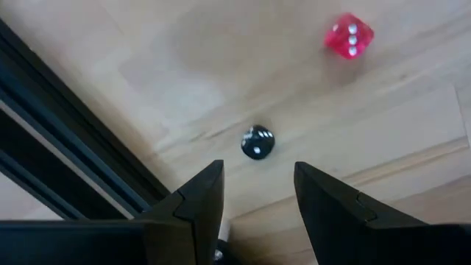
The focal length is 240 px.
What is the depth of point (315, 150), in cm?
13.9
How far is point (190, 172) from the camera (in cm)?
16.1
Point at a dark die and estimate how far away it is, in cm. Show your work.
Position in the image: (259, 138)
Endpoints: (247, 155), (268, 129)
Size in the image = √((268 − 247)² + (155 − 129)²) = 33 px
Real size ≈ 2.0 cm
Depth = focal length × real size ÷ size in the image = 240 × 2.0 ÷ 33 = 14.5 cm
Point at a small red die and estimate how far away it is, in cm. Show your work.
Position in the image: (350, 35)
Endpoints: (334, 26), (365, 49)
Size in the image = √((365 − 334)² + (49 − 26)²) = 39 px
Real size ≈ 1.6 cm
Depth = focal length × real size ÷ size in the image = 240 × 1.6 ÷ 39 = 9.8 cm
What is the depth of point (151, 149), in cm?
15.5
